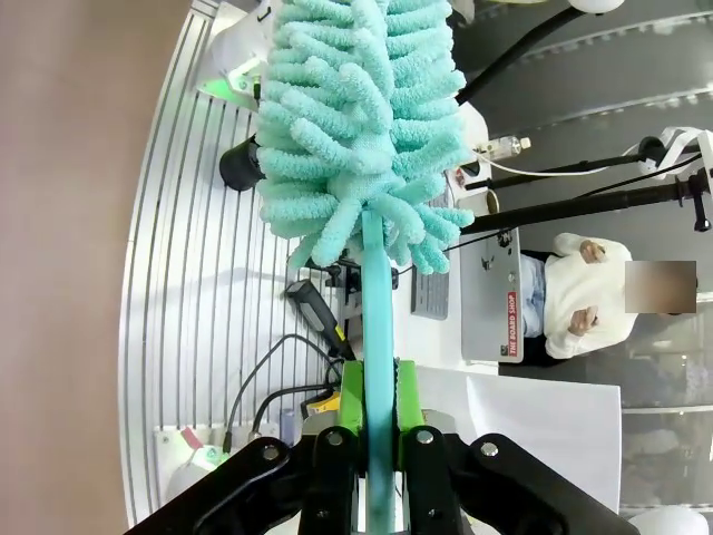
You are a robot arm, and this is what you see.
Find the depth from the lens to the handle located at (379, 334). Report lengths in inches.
That's 4.9 inches.
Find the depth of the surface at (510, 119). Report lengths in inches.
That's 101.5 inches.
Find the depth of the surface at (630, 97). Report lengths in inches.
That's 77.2 inches.
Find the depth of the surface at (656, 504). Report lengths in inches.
That's 64.8 inches.
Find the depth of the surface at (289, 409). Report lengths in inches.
That's 29.0 inches.
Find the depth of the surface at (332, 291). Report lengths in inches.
That's 32.7 inches.
